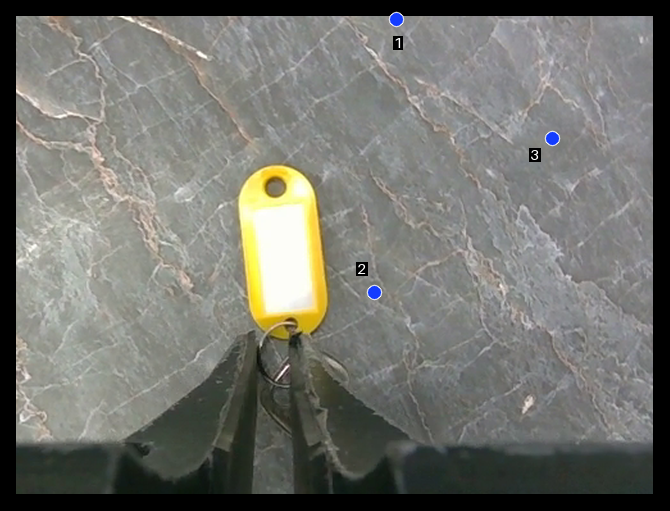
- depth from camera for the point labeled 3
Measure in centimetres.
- 18 cm
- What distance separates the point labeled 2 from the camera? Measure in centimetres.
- 16 cm
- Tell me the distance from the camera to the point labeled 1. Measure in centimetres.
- 18 cm
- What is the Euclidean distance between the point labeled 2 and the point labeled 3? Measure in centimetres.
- 8 cm
